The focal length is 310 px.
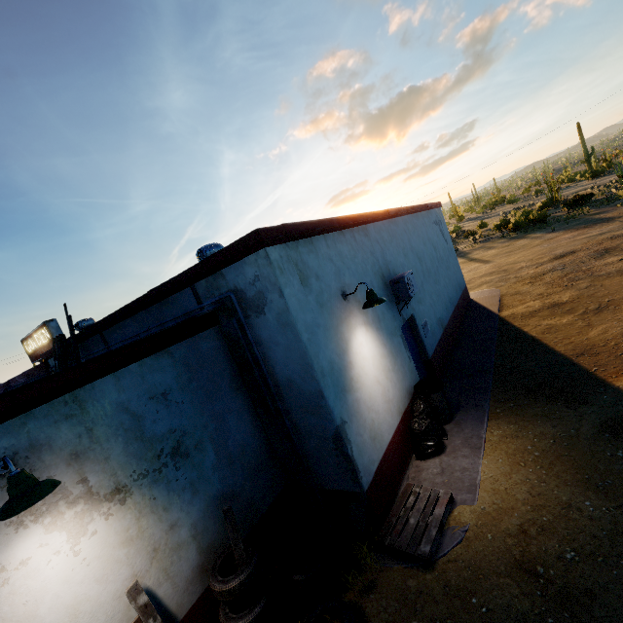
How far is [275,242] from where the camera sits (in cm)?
450

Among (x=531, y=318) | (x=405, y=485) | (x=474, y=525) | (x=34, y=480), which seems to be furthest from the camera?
(x=531, y=318)

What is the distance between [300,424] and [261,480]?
4.07 ft

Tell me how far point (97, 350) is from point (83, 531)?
5.71 metres

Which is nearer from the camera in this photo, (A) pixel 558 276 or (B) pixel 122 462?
(B) pixel 122 462

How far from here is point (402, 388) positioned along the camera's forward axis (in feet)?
22.3

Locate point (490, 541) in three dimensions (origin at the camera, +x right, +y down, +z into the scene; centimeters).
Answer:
(242, 312, 423)

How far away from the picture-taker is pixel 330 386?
15.7ft

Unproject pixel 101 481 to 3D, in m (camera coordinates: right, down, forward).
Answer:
(-2.43, 1.97, 3.61)

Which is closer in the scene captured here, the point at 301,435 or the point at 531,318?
the point at 301,435

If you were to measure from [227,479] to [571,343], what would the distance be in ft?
29.7

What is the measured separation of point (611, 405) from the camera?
5660 mm

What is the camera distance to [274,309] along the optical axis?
4609 mm

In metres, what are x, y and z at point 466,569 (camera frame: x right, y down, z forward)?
(2.00, 3.33, 4.01)

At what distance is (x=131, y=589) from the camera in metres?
3.52

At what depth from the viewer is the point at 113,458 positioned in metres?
3.75

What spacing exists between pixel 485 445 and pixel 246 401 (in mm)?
4574

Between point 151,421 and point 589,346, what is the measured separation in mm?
9802

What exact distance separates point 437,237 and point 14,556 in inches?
555

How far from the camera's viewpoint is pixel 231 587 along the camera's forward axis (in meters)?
3.70

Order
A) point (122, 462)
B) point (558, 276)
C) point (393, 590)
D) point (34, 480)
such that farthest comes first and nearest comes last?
point (558, 276) > point (393, 590) > point (122, 462) > point (34, 480)

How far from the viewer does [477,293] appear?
638 inches

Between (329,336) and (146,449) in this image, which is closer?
(146,449)
